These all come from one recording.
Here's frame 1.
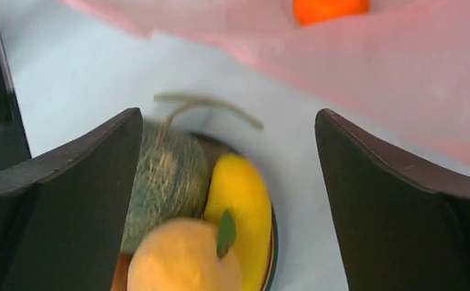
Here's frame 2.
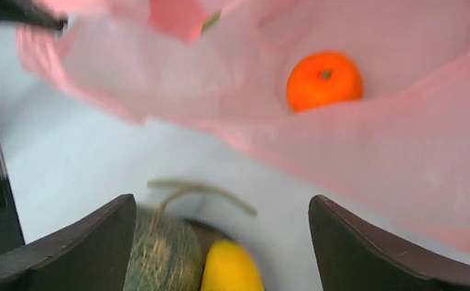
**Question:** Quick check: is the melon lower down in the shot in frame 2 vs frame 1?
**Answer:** yes

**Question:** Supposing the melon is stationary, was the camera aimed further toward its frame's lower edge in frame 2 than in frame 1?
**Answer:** no

